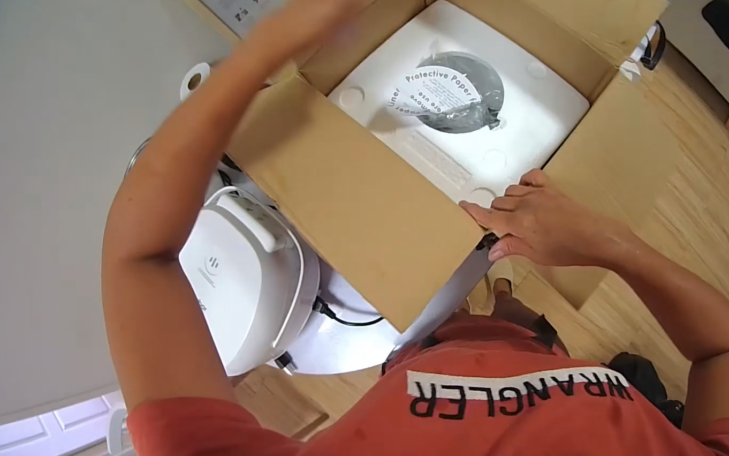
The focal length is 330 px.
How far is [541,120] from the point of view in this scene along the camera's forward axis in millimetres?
385

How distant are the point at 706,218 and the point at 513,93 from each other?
1473 millimetres

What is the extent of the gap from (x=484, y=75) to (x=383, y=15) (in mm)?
191

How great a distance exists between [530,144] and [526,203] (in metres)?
0.17

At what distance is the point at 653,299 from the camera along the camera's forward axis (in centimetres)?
19.5

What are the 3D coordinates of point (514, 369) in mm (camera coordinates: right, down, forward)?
(117, 114, 227)

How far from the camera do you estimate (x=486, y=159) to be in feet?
1.33

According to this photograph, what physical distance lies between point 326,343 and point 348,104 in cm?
41.8

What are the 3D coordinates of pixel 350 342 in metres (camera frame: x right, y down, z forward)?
(-0.031, 0.210, 0.584)

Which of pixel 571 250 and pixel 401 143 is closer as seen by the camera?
pixel 571 250

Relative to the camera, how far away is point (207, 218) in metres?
0.44

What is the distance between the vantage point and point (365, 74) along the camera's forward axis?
455 millimetres

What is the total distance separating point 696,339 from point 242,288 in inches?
20.78

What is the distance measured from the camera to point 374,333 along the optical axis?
0.57 meters

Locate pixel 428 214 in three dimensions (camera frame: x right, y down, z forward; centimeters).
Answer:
(6.0, -1.3, 30.8)

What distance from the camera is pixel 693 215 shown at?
3.050 ft

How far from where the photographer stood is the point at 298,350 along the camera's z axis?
603 millimetres

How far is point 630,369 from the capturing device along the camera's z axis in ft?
2.77

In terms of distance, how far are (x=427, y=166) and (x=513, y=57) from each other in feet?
0.69
